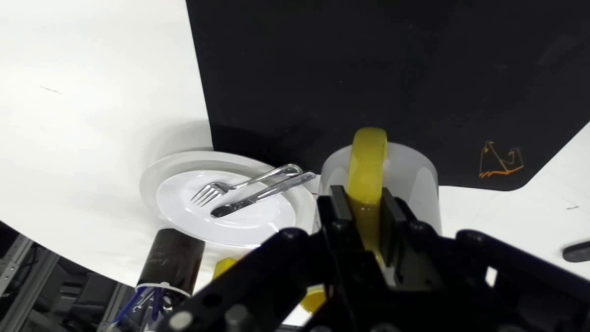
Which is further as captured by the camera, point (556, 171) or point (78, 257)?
point (78, 257)

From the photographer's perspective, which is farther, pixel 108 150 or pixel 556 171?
pixel 108 150

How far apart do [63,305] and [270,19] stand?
9.989 feet

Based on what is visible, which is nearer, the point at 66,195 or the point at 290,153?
the point at 290,153

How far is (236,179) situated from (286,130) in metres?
0.091

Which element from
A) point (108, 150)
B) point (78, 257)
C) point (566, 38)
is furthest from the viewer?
point (78, 257)

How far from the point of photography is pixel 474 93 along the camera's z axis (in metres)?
0.317

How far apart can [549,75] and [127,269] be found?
779 millimetres

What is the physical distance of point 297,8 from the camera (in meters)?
0.275

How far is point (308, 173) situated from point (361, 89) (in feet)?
0.340

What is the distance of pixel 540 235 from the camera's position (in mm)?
494

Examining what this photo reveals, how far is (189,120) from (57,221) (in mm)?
378

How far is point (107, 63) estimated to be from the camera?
0.332 meters

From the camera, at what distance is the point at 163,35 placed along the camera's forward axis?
0.998 ft

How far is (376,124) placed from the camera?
35.5 cm

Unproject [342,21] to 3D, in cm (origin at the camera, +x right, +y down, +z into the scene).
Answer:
(3.7, -11.2, 27.9)

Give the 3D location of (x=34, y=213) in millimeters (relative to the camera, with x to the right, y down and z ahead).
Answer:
(-416, 75, 576)

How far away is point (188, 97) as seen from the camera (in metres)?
0.353

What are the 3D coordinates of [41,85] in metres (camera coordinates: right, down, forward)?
(-0.252, -0.080, 0.360)

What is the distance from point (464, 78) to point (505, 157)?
4.85 inches

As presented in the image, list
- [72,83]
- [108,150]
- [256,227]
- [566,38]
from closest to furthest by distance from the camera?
[566,38] → [72,83] → [108,150] → [256,227]

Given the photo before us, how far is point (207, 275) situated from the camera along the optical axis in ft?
2.415

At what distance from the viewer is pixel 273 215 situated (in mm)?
478
